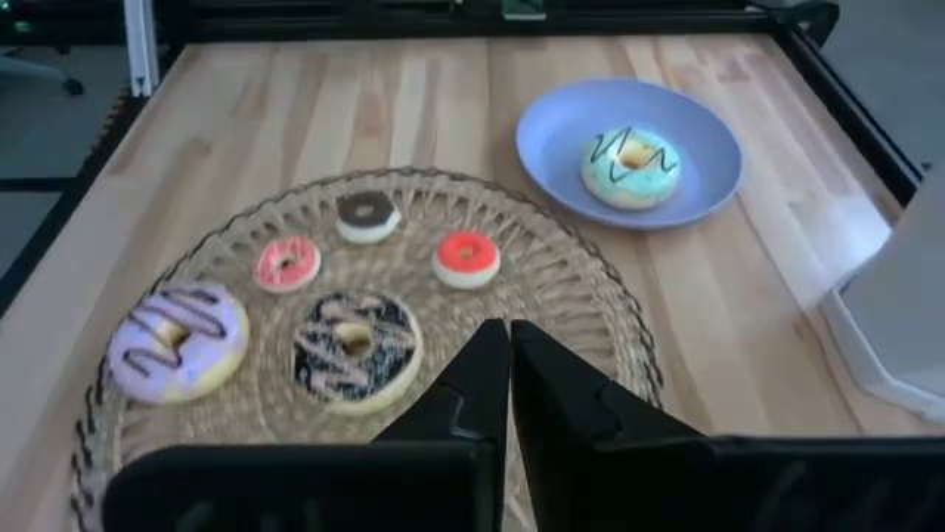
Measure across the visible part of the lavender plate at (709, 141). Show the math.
Real size ~ 19.5 cm
Opposite edges: (519, 153), (741, 153)
Size in the image = 741 - 519 = 222 px
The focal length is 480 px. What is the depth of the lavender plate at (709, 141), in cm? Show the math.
Distance from the camera = focal length * real size / size in the image = 480 * 19.5 / 222 = 42.2 cm
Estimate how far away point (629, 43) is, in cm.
57.6
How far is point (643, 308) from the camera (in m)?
0.350
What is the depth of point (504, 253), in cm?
37.8
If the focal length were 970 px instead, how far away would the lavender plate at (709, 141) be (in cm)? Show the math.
Distance from the camera = focal length * real size / size in the image = 970 * 19.5 / 222 = 85.2 cm
